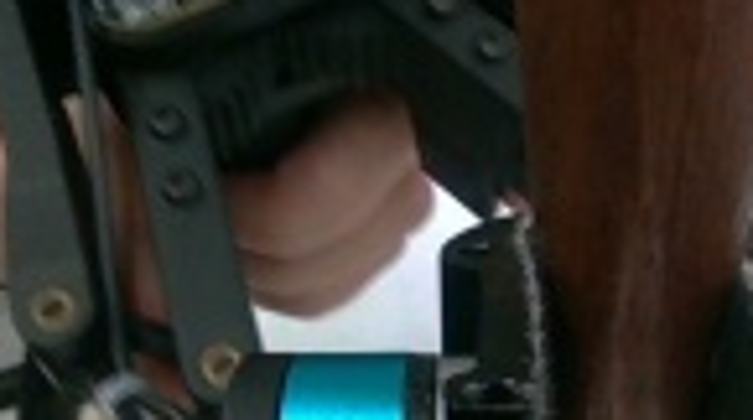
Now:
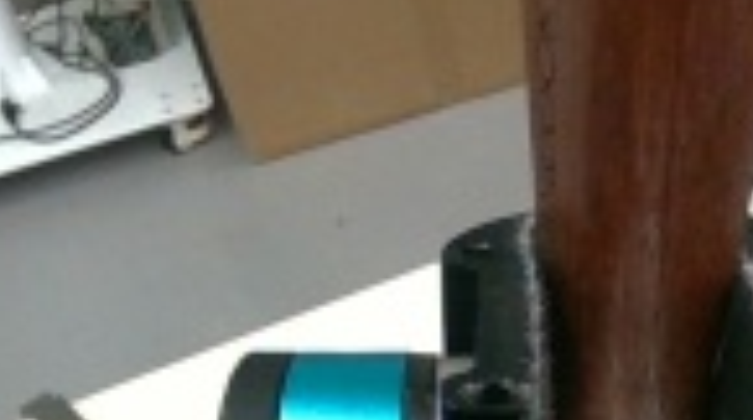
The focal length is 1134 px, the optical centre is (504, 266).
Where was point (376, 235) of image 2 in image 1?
hidden
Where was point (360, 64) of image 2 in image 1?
out of view
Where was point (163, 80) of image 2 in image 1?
out of view
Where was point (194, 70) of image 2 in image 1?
out of view
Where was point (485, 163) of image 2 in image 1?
out of view
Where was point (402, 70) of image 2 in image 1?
out of view
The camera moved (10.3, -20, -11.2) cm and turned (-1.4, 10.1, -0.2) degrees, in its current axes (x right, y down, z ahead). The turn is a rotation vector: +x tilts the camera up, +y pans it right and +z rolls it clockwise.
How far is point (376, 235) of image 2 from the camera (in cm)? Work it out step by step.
Match in image 1: hidden, so can't triangulate
Depth by eye ≈ 179.0 cm
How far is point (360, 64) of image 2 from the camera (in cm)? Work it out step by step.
Match in image 1: out of view, so can't triangulate
Depth by eye ≈ 196.4 cm
